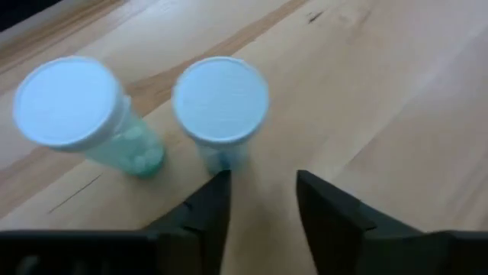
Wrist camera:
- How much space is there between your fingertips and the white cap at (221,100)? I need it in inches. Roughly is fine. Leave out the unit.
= 2
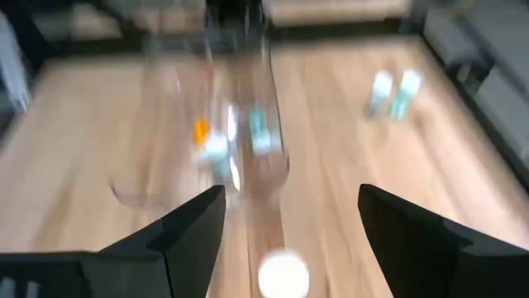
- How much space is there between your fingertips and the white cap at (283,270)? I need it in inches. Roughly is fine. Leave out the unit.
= 7
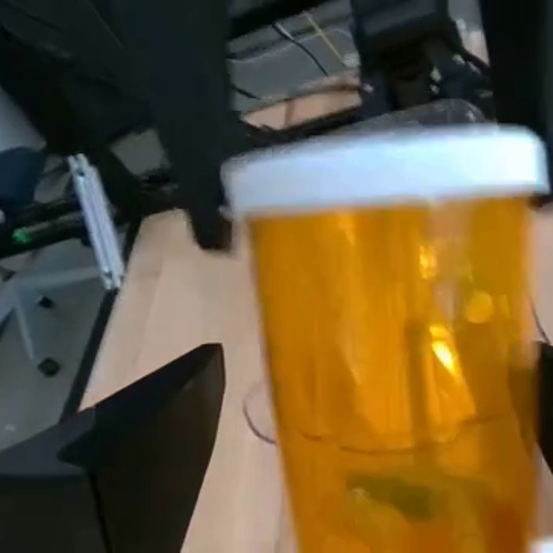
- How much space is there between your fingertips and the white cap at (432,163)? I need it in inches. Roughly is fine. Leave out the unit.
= 2
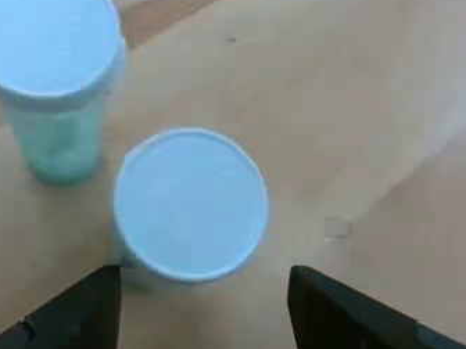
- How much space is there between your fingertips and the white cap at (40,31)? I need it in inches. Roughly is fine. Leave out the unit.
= 3
